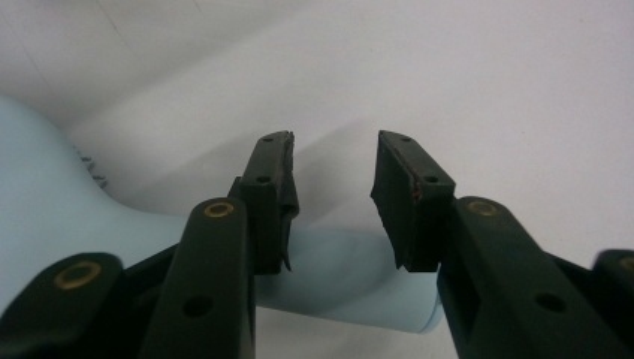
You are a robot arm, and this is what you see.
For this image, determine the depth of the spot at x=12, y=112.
0.100 metres.

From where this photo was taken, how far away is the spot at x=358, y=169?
0.127 metres.

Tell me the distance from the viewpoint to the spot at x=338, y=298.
0.102 metres.

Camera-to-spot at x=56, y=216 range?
0.101 metres.

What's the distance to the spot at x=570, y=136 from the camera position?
0.139 metres.

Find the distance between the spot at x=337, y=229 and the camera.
0.125 metres.

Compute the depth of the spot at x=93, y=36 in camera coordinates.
0.118 metres.

